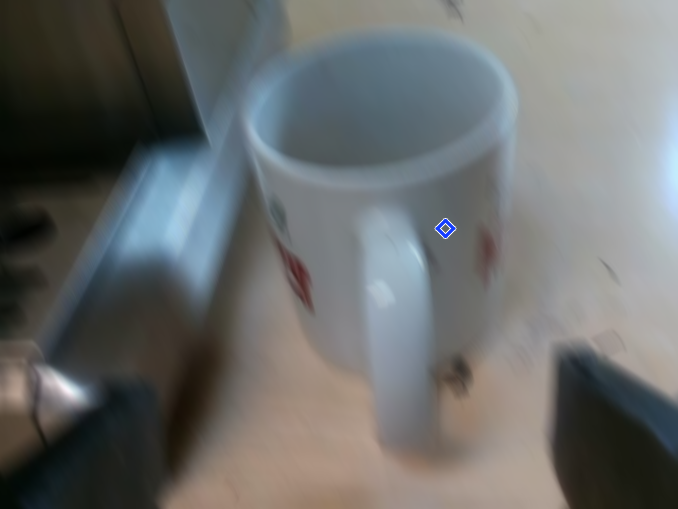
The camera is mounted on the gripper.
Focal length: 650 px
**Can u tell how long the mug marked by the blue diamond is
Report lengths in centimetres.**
12.1 cm.

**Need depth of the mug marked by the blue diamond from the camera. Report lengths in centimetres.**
18.6 cm.

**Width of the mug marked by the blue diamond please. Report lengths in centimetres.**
7.6 cm.

